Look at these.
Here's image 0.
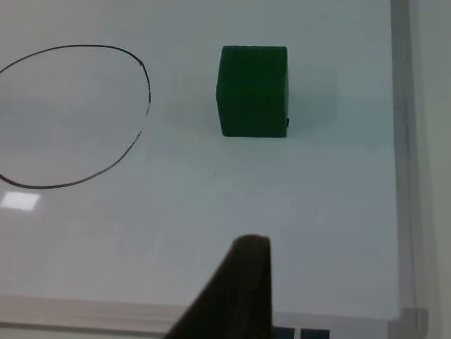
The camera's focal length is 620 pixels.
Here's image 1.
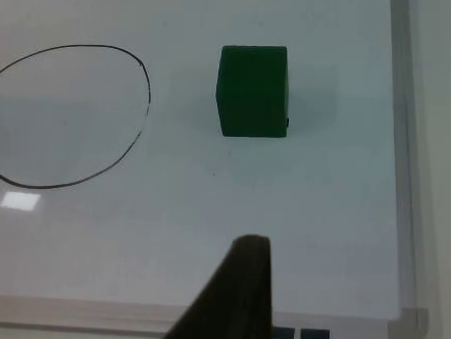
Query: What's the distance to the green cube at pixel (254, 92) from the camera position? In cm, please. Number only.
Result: 42.8
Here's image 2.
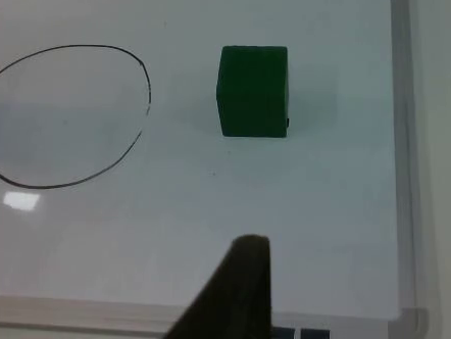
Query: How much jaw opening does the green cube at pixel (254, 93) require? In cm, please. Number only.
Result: 5.0
